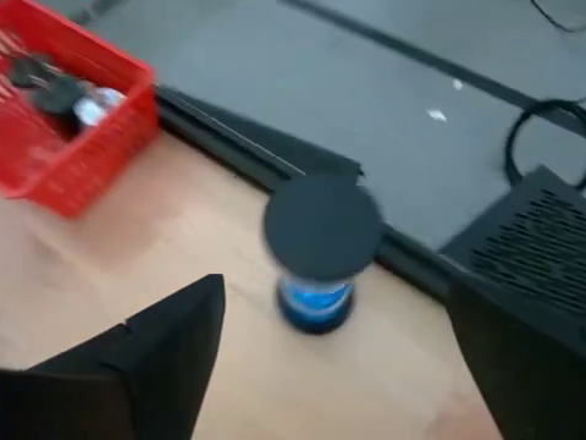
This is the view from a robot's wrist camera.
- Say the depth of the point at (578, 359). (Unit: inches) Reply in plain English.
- Seen from the camera, the point at (578, 359) lies at a depth of 2.4 inches.
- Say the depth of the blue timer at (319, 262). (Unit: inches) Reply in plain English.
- Seen from the camera, the blue timer at (319, 262) lies at a depth of 5.6 inches.
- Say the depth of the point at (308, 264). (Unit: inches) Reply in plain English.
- Seen from the camera, the point at (308, 264) lies at a depth of 5.6 inches.
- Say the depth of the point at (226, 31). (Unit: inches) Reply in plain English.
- Seen from the camera, the point at (226, 31) lies at a depth of 61.9 inches.
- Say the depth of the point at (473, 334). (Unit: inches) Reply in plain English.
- Seen from the camera, the point at (473, 334) lies at a depth of 3.6 inches.
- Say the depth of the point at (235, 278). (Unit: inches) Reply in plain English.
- Seen from the camera, the point at (235, 278) lies at a depth of 9.5 inches.
